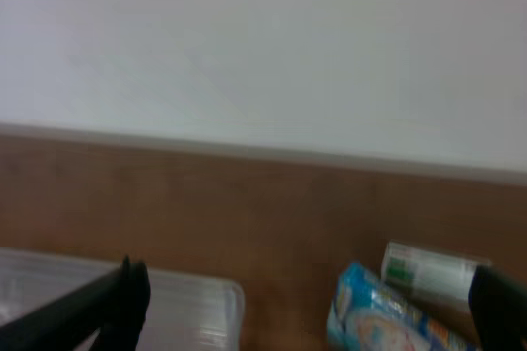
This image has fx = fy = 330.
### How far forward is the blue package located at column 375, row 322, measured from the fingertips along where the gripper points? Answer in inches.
5.5 in

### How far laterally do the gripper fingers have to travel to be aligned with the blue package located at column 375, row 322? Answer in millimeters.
60 mm right

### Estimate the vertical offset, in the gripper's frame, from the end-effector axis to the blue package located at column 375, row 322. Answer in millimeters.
178 mm down

